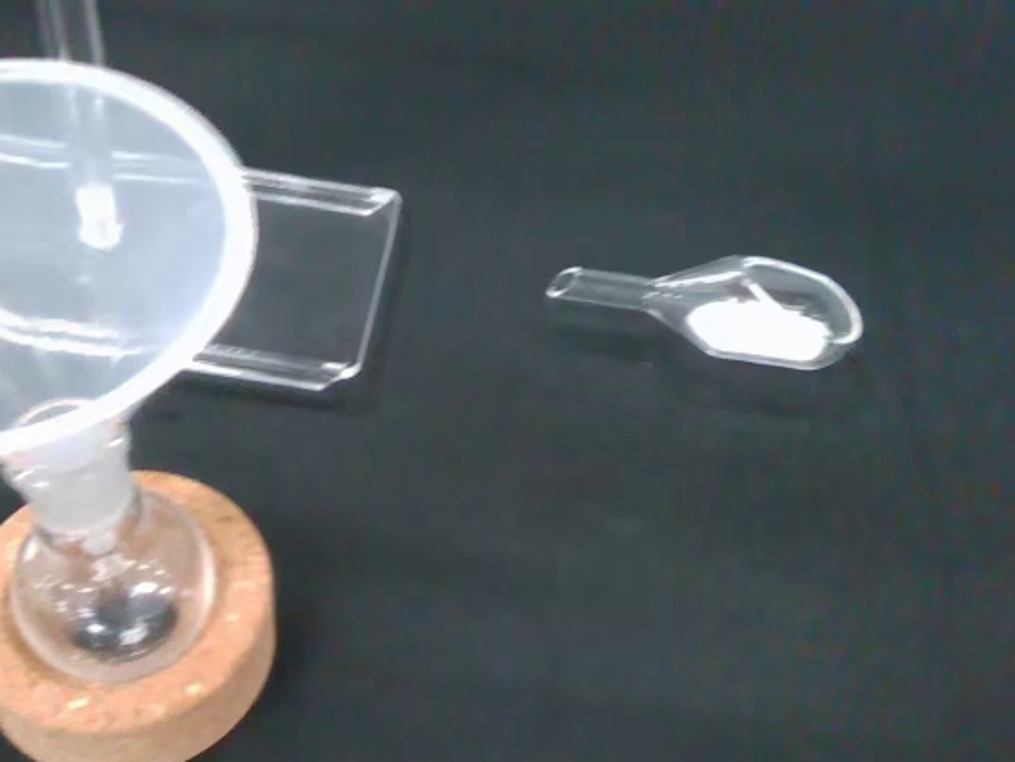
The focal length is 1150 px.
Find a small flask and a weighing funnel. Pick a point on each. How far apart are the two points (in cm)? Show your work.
Small flask: at (112, 587), depth ~ 28.4 cm
Weighing funnel: at (751, 314), depth ~ 40.2 cm
Gap in the image plane ~ 20.8 cm
Depth gap = 40.2 - 28.4 = 11.8 cm
Distance = sqrt(gap in the image plane**2 + depth gap**2) = sqrt(20.8**2 + 11.8**2) = 23.9 cm
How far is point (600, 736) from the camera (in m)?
0.32
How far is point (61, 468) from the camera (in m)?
0.24
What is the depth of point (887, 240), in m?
0.45
